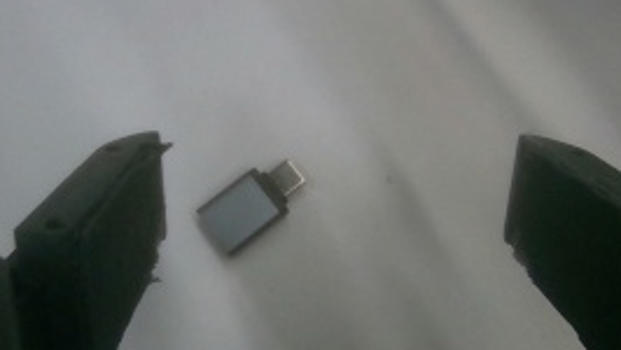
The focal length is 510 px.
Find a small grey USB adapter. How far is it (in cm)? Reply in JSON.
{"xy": [246, 206], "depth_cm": 12.8}
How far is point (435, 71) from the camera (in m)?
0.143
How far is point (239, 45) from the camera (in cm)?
14.5
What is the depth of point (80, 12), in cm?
14.8
